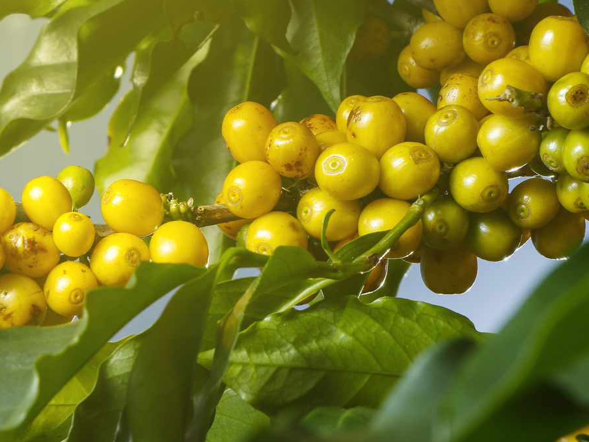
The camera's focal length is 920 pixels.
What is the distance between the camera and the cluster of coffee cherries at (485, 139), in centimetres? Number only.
19.2
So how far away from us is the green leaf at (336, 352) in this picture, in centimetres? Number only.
18.4
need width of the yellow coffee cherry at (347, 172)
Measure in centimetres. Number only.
1.4
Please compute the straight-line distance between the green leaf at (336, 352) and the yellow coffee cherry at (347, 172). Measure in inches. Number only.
1.5
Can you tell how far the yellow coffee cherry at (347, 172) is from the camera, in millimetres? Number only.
194
